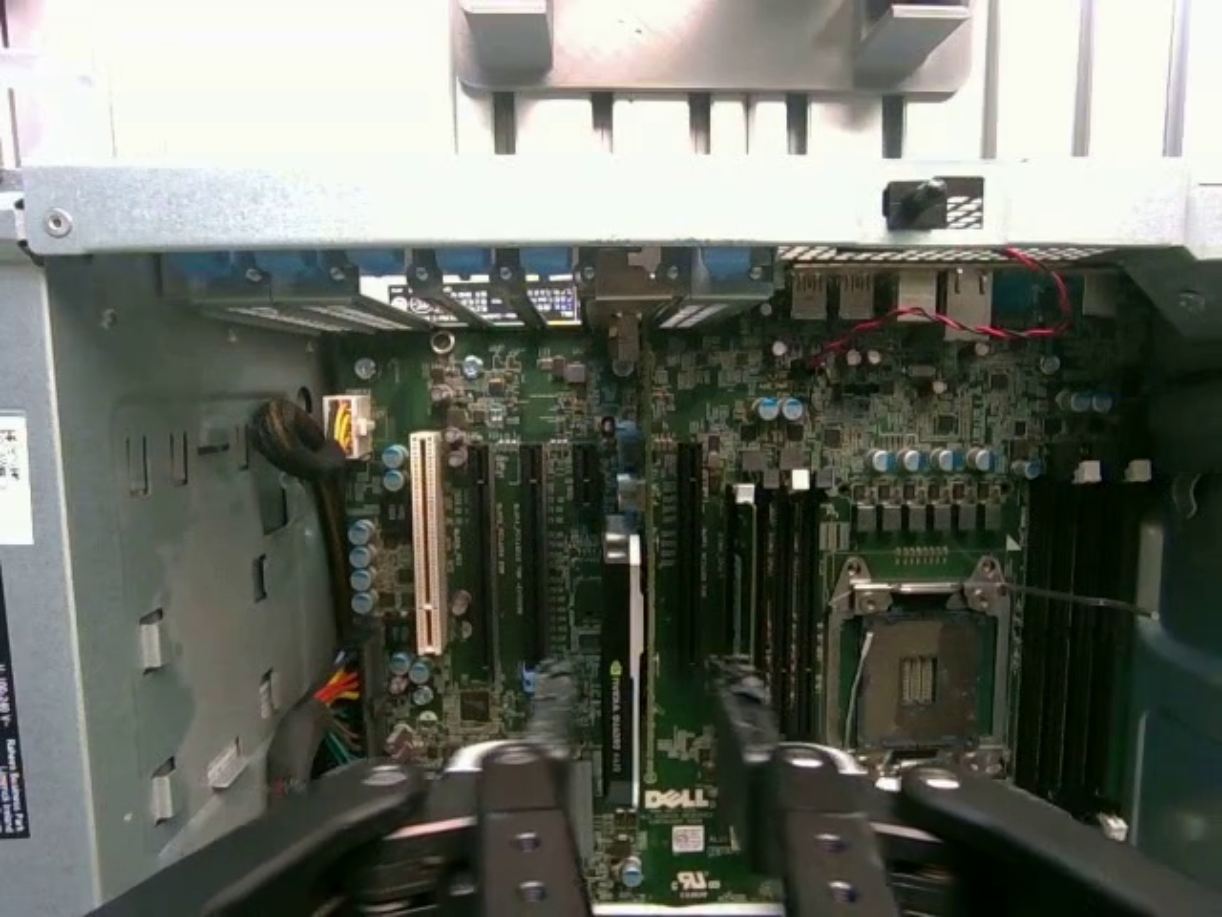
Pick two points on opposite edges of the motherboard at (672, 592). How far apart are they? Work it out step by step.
Real size ≈ 27.1 cm
Opposite edges: (362, 616), (1026, 566)
Apparent size = √((1026 - 362)² + (616 - 566)²) = 666 px
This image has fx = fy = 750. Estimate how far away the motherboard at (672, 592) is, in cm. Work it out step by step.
Depth = focal length · real size / apparent size = 750 · 27.1 / 666 = 30.5 cm
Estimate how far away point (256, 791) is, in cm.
23.2
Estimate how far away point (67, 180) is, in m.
0.138
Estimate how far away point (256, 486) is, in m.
0.237
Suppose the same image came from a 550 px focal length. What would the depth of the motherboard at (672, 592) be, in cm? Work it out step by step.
Depth = focal length · real size / apparent size = 550 · 27.1 / 666 = 22.4 cm
